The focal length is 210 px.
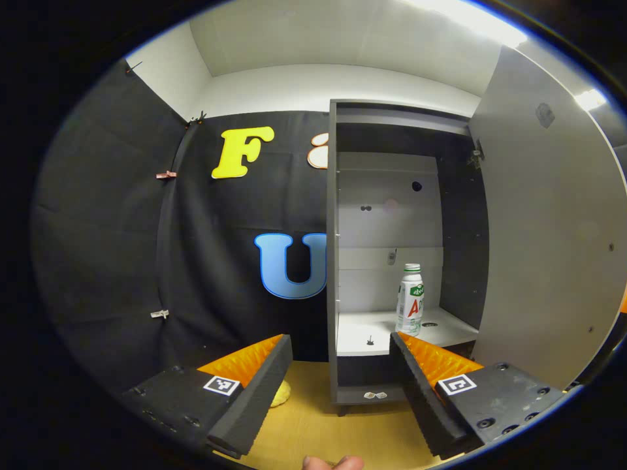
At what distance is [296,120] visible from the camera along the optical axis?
0.93 meters

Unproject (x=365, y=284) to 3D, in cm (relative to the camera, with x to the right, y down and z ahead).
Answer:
(17.0, 18.9, 65.8)

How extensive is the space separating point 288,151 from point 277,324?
875 mm

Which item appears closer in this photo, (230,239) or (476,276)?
(476,276)

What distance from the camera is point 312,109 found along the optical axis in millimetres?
938

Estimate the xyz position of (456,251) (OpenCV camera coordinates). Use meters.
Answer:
(0.437, 0.058, 0.530)

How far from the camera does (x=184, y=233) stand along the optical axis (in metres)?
0.85

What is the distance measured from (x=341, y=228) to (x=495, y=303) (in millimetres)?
523

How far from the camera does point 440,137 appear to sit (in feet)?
1.49

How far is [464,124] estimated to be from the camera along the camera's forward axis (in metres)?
0.40

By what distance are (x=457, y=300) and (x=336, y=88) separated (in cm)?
131.1

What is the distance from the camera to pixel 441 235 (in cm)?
64.4

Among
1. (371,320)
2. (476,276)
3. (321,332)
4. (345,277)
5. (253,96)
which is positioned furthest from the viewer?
(253,96)

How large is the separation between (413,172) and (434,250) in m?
0.33

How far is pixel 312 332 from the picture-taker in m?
0.81

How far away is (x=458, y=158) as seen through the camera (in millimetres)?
484

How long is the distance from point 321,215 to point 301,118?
2.009ft

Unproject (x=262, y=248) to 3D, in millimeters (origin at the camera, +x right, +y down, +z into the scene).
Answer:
(-214, 62, 849)

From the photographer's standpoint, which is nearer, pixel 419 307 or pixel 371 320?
pixel 419 307

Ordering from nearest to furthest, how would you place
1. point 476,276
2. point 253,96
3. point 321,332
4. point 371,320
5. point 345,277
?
point 476,276 < point 371,320 < point 345,277 < point 321,332 < point 253,96

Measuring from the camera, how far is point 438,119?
409 millimetres

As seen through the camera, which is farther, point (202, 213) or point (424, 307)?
point (202, 213)

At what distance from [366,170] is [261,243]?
52.7 centimetres
